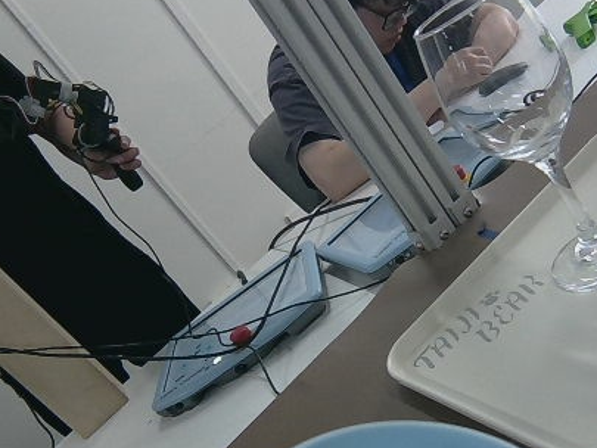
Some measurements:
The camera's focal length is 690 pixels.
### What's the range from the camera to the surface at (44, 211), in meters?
Maybe 1.370 meters.

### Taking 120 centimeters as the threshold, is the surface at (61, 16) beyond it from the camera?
Yes

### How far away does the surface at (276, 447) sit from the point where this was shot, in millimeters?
It's 527 millimeters away.

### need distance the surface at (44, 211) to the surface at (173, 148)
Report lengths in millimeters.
roughly 1100 millimeters

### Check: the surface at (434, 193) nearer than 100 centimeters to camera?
Yes

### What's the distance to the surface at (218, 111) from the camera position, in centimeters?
The depth is 249.7 centimeters.

